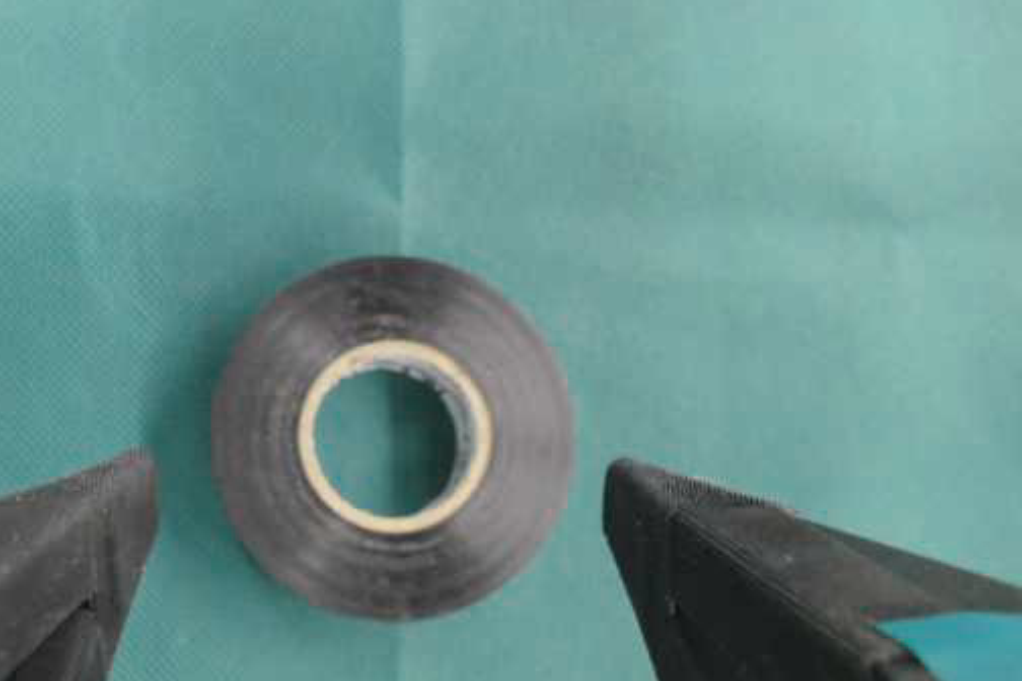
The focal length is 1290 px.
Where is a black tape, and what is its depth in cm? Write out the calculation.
Location: (347, 566)
Edges: (393, 258), (393, 619)
Apparent span = 619 - 258 = 361 px
Physical span ≈ 7.0 cm
Depth = focal length * physical span / apparent span = 1290 * 7.0 / 361 = 25.0 cm
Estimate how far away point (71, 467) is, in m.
0.26
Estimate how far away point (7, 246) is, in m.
0.26
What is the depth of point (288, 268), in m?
0.27
